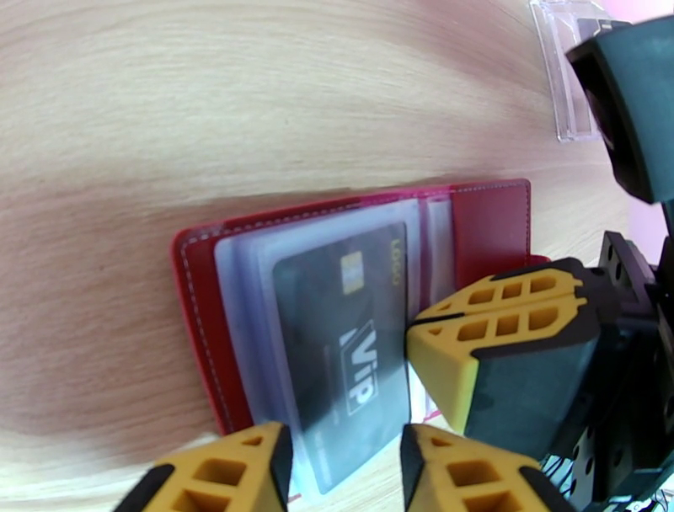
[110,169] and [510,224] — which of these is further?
[510,224]

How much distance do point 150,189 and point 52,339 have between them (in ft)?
0.158

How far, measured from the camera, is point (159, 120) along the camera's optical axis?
7.4 centimetres

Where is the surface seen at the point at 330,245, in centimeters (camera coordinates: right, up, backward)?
(-0.3, 0.5, -9.7)

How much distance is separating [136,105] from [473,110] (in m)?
0.131

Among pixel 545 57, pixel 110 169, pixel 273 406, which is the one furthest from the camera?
pixel 545 57

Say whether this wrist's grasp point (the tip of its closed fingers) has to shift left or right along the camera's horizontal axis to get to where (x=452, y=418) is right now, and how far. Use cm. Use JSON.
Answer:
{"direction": "right", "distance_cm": 3.4}

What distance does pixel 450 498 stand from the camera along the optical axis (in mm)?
55

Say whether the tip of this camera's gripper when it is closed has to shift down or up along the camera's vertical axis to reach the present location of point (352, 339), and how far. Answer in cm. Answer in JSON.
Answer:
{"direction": "up", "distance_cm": 2.5}

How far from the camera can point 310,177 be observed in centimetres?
10.1

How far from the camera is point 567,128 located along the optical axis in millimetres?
203

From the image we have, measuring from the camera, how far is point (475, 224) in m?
0.139

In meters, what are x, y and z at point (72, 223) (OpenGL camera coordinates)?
(-0.065, 0.010, -0.066)

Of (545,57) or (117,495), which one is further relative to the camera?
(545,57)

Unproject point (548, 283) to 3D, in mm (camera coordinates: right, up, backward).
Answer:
(75, -7, -111)

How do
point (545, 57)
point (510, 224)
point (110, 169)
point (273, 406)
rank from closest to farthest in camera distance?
point (110, 169) → point (273, 406) → point (510, 224) → point (545, 57)

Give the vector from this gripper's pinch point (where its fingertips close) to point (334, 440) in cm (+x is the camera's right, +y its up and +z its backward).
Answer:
(-0.4, -1.0, -1.7)

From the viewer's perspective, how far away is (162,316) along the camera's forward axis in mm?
83

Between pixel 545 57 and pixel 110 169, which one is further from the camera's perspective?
pixel 545 57

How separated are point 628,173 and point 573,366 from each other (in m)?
0.056

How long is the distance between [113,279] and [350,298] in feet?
0.219

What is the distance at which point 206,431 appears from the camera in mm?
95

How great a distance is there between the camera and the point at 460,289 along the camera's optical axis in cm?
14.1

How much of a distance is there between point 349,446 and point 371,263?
6.5cm

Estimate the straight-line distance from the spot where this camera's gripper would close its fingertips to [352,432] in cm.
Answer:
2.5

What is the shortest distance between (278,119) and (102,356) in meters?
0.081

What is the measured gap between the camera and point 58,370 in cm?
6.7
